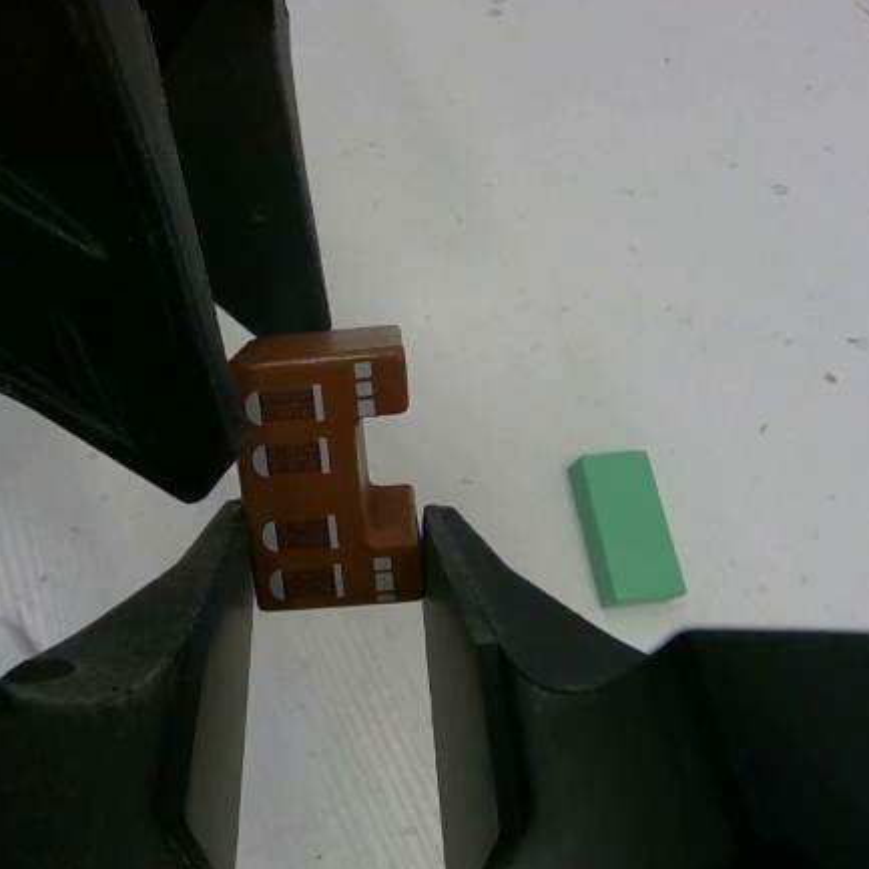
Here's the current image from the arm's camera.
For the brown notched block at 334,536 to get to the green block at 615,490, it must be dragged across the image to the right.
the depth move for the brown notched block at 334,536 to reach the green block at 615,490, relative to the camera, is farther
